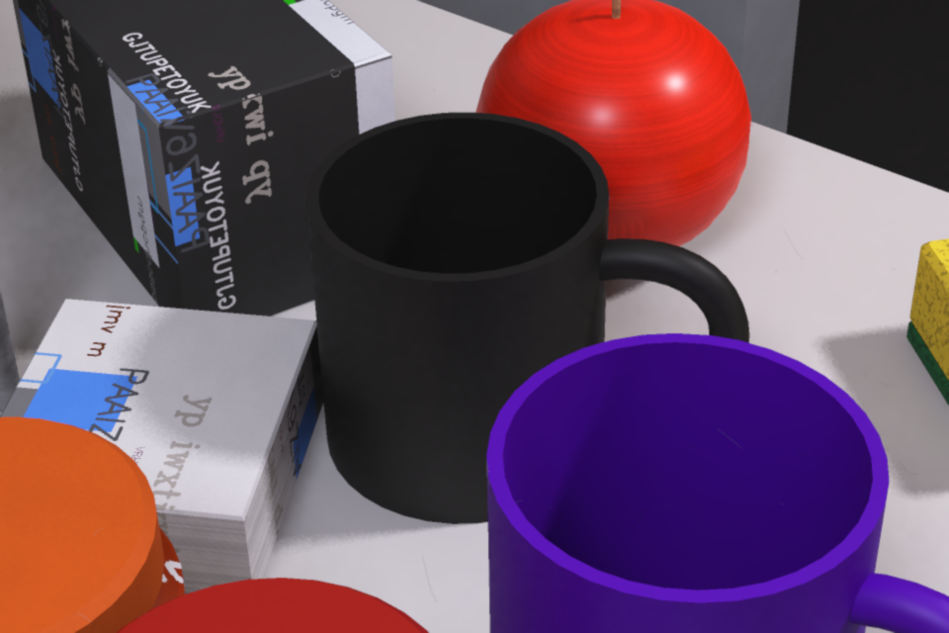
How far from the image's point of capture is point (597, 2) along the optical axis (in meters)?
0.534

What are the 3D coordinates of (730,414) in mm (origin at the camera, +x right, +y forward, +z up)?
(53, 385, -20)

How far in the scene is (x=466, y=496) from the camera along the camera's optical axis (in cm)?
46.4

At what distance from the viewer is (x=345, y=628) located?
0.954 ft

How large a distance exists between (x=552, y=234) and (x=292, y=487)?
9.5cm

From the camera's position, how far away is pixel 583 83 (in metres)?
0.510

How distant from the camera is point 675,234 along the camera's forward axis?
52.9cm

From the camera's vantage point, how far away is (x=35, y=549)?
12.35 inches

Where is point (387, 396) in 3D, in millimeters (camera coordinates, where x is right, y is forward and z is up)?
(-21, 450, -19)

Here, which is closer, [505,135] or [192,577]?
[192,577]

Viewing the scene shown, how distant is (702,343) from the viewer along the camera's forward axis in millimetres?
376

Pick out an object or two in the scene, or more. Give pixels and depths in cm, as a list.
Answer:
- mug [463,331]: 43.2 cm

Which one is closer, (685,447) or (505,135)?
(685,447)

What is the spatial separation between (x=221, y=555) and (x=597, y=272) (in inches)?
4.43

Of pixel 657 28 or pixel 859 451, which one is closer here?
pixel 859 451

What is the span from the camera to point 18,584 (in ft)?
1.008

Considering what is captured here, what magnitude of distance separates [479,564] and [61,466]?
0.153 meters
